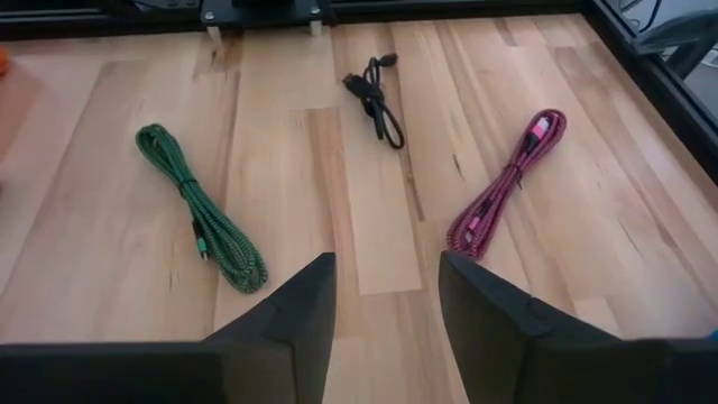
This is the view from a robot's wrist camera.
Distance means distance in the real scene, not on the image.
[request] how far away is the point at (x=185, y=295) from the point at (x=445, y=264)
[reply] 19.6 centimetres
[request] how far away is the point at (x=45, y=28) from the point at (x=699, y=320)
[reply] 62.3 centimetres
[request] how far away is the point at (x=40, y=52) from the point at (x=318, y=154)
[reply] 32.3 centimetres
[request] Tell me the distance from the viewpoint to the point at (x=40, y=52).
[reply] About 37.2 centimetres from the camera.
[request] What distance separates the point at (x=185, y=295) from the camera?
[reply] It's roughly 23.5 centimetres from the lens.
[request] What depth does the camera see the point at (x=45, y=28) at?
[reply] The depth is 37.9 centimetres.
